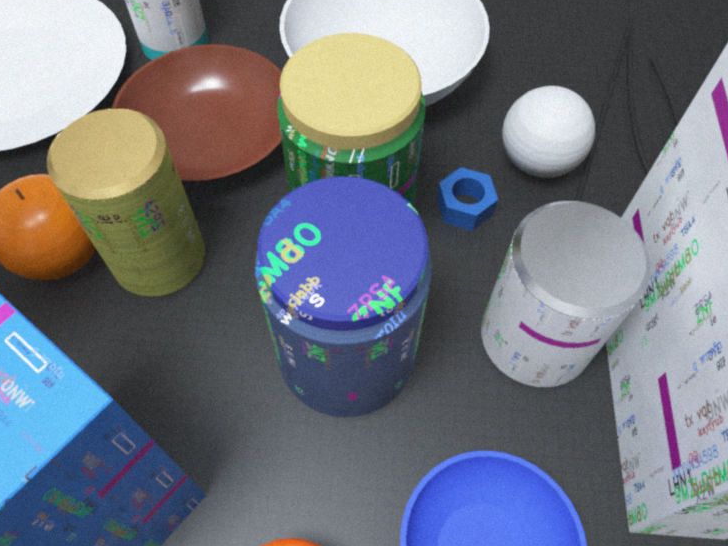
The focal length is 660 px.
If you stretched a string from the spot at 614,118 straight to the nut located at 471,188, how long would it be?
about 15 centimetres
i need the depth for the bowl located at 397,16
about 58 centimetres
how far the ball located at 548,131 from the bowl located at 397,16
about 20 centimetres
How far is the nut located at 471,188 from where the picture was taken?
about 50 centimetres
Depth of the ball located at 548,131 from the viewer?
about 46 centimetres
Camera-to-can located at 563,291 range?
about 34 centimetres
